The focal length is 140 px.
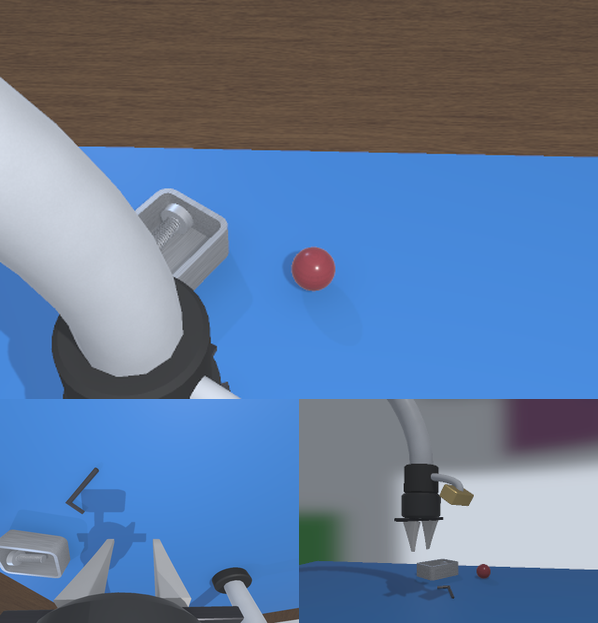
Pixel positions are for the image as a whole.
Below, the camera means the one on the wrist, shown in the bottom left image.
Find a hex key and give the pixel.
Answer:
(80, 490)

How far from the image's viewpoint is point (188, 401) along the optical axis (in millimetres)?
155

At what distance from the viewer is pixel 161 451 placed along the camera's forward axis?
0.184 meters

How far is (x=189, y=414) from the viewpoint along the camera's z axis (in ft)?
0.530

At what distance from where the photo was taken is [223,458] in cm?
19.0

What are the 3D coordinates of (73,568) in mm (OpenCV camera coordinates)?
(-180, 135, 322)

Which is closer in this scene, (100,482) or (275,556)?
(100,482)

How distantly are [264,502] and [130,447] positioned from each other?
237 millimetres

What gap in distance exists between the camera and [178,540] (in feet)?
0.907

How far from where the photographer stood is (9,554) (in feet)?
0.847

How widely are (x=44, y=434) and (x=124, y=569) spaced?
0.963 feet

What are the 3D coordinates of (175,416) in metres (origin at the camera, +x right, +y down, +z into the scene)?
(0.031, -0.114, 0.162)

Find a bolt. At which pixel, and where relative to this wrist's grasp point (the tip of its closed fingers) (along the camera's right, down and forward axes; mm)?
(21, 557), offset (-235, 63, 137)

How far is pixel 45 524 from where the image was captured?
249 mm

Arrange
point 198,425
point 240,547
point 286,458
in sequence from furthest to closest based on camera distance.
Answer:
point 240,547 → point 286,458 → point 198,425

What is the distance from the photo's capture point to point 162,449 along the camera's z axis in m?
0.183

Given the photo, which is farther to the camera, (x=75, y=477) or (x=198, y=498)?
(x=198, y=498)

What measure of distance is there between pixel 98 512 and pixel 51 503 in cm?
7.5

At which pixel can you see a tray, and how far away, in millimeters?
[36, 545], 238 millimeters

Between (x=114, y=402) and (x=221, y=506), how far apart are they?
216 mm
